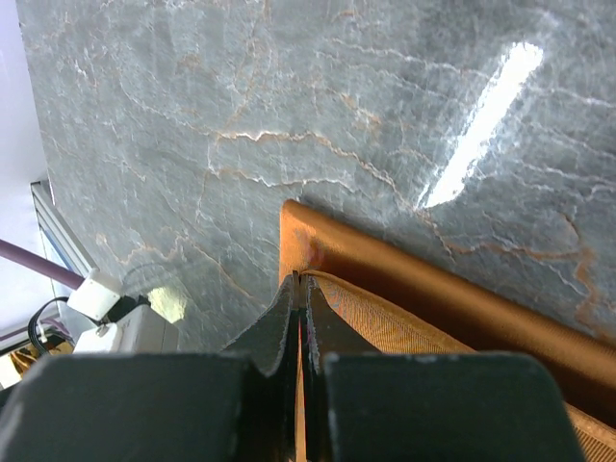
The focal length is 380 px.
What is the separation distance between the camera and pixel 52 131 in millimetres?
384

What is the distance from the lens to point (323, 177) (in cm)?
15.5

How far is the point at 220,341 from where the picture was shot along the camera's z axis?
0.270 meters

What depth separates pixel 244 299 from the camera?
22.8 cm

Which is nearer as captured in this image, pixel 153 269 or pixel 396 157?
pixel 396 157

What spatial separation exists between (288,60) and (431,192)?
77 millimetres

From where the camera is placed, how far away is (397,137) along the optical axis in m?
0.127

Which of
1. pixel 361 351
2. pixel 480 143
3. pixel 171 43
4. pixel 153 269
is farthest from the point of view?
pixel 153 269

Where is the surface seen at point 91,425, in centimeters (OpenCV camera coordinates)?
(-1.8, 1.6, 3.1)

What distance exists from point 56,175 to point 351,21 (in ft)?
1.405

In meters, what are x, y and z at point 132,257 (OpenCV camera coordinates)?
(-0.158, 0.023, 0.340)

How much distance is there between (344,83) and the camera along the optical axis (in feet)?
0.442

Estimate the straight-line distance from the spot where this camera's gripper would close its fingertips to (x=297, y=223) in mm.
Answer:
27

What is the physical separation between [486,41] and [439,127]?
1.02 inches

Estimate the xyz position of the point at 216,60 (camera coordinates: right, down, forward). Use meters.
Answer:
(-0.043, -0.082, 0.178)

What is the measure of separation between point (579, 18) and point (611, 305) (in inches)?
2.88

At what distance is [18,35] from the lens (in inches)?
14.62

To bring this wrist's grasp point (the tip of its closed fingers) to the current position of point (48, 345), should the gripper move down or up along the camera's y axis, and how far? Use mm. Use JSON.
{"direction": "down", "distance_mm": 173}

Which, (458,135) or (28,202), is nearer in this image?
(458,135)

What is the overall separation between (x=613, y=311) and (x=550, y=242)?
0.024 metres

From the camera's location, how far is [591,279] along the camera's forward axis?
0.334 ft

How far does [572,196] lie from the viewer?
99mm

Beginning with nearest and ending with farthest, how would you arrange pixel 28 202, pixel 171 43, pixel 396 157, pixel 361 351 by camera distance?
pixel 361 351 < pixel 396 157 < pixel 171 43 < pixel 28 202

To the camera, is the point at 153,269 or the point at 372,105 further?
the point at 153,269

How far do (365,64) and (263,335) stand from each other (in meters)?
0.094

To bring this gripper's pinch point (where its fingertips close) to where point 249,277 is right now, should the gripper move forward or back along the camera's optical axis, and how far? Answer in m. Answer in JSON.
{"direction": "forward", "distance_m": 0.068}

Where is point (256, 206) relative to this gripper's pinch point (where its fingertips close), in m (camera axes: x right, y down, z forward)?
(-0.023, -0.034, 0.043)
